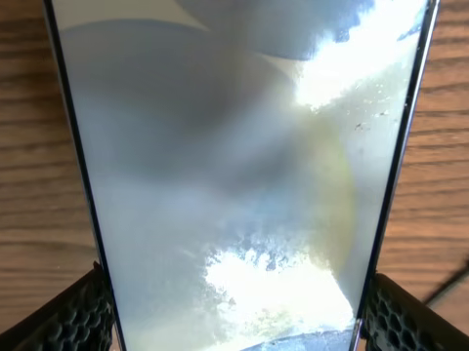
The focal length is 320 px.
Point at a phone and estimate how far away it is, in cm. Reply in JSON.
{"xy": [239, 98], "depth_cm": 6.6}
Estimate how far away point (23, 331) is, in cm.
6.0
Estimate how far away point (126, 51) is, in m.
0.06
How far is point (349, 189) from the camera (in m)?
0.07
